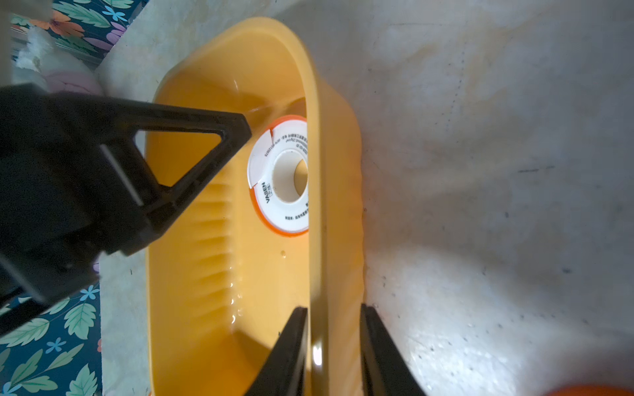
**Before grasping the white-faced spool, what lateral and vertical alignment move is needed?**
Approximately 3.3 centimetres left and 3.6 centimetres up.

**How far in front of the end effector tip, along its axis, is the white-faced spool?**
That'd be 7.4 centimetres.

